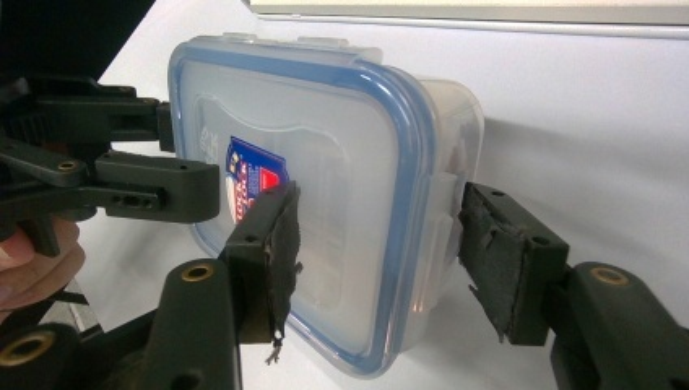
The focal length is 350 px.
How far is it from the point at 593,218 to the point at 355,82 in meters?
0.102

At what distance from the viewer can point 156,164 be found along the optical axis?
0.410ft

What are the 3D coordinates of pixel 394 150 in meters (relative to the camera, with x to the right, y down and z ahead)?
(0.010, -0.009, 0.074)

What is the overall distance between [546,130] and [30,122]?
22.1cm

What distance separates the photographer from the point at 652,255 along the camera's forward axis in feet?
0.362

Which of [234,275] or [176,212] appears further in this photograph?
[176,212]

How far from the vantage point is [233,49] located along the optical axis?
0.109 metres

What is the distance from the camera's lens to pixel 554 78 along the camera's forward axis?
0.148 m

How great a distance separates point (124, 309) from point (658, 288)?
27.7cm

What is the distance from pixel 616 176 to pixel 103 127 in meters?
0.219

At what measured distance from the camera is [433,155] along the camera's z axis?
72mm

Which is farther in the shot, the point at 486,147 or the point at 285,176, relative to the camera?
the point at 486,147

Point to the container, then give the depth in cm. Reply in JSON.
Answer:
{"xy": [350, 163], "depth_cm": 8.4}

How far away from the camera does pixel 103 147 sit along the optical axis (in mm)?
179

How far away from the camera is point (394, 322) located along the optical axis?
0.086 m

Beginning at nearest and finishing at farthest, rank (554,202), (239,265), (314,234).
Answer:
(239,265), (314,234), (554,202)

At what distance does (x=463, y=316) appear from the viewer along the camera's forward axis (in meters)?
0.131

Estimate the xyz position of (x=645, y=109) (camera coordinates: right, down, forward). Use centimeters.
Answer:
(10.9, -3.1, 12.7)
